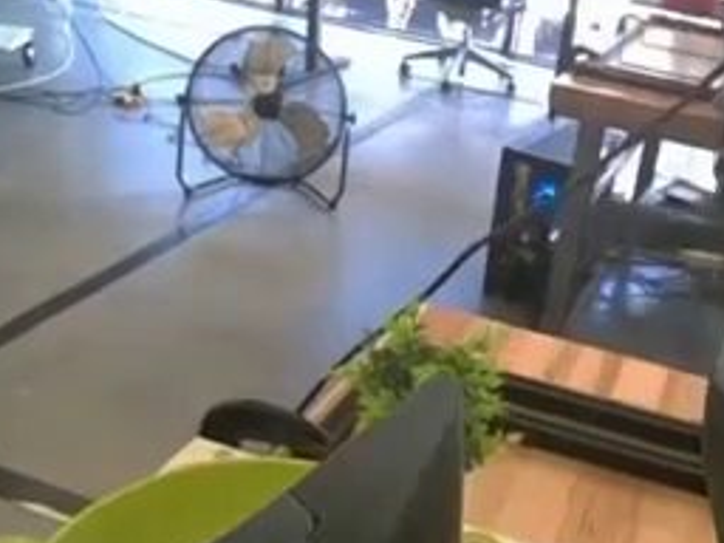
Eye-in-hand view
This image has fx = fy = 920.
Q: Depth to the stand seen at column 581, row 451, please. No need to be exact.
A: Estimated at 0.7 metres.
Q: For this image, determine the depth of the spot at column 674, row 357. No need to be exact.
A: Looks like 2.4 metres.
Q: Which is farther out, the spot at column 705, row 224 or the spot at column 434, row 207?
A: The spot at column 434, row 207 is further away.
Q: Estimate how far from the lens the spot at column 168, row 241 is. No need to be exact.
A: Roughly 2.9 metres from the viewpoint.
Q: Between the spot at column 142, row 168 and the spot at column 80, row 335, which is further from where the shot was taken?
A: The farther one is the spot at column 142, row 168.
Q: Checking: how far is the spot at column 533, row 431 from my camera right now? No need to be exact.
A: The camera is 0.8 metres from the spot at column 533, row 431.
